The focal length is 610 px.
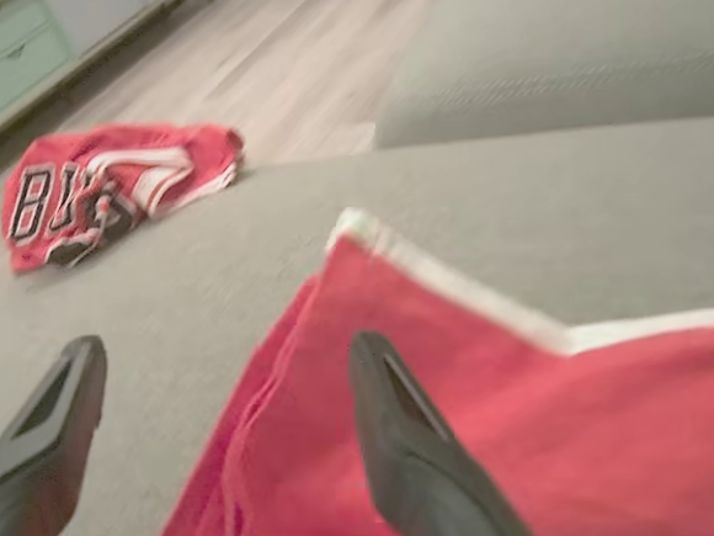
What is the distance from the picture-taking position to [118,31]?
2483 millimetres

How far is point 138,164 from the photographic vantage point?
1.483ft

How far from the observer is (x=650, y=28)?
1.619ft

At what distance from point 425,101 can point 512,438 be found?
0.45m

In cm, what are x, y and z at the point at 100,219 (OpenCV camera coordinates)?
(-18.8, -3.7, 42.3)

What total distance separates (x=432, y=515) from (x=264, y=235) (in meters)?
0.30

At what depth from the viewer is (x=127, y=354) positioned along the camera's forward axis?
309 mm

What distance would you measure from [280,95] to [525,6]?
46.20 inches

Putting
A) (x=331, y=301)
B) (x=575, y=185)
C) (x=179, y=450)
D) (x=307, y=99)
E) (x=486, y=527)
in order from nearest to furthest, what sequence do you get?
(x=486, y=527) < (x=331, y=301) < (x=179, y=450) < (x=575, y=185) < (x=307, y=99)

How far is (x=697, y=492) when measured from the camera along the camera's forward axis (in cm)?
13.3

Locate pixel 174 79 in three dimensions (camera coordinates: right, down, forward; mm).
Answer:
(-661, -691, 2167)

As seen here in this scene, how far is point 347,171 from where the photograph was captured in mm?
409

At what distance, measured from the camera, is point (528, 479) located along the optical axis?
145 millimetres

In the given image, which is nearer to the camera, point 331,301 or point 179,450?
point 331,301

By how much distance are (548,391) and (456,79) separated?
0.43 metres

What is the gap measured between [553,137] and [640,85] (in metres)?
0.15

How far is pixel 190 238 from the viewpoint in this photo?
397 millimetres

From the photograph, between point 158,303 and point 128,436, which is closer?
point 128,436

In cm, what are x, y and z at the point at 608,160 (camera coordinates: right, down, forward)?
(11.8, -5.1, 32.8)

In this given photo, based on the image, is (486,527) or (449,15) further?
(449,15)

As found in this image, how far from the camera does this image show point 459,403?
0.18m

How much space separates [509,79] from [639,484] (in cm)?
44.1

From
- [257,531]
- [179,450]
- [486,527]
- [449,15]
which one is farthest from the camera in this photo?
[449,15]
